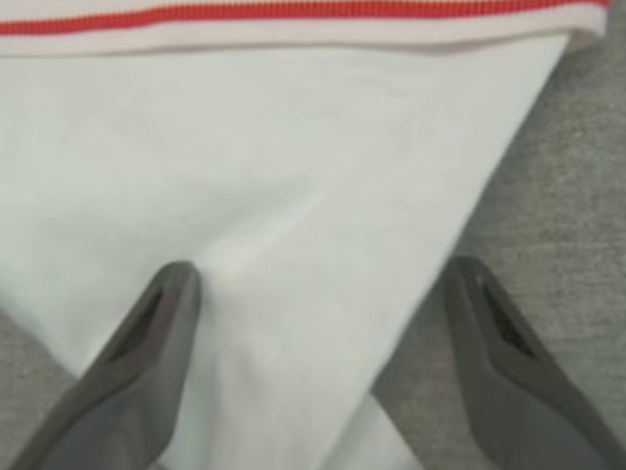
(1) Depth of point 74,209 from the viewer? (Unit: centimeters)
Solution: 10.7 centimeters or so.
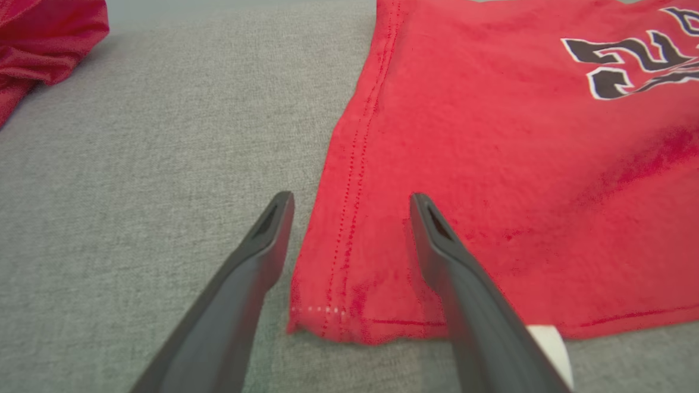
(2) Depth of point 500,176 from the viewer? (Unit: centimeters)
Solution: 13.0 centimeters or so.
